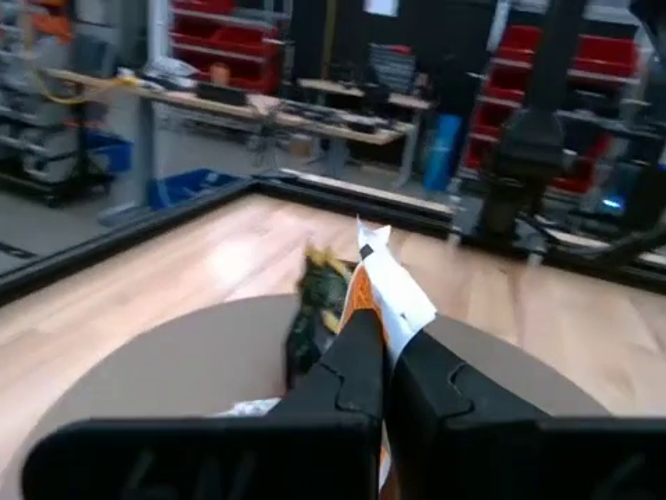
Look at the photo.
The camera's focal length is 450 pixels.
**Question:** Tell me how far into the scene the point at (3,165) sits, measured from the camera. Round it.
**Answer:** Approximately 2.7 m

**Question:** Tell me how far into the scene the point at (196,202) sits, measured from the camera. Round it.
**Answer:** Approximately 0.6 m

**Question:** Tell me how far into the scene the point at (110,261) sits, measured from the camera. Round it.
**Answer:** Approximately 0.4 m

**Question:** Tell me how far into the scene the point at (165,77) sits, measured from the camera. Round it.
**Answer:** Approximately 2.4 m

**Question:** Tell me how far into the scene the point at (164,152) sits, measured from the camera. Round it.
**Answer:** Approximately 3.6 m

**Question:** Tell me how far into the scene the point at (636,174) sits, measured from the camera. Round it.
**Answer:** Approximately 3.4 m

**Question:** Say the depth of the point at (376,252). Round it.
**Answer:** Approximately 0.1 m

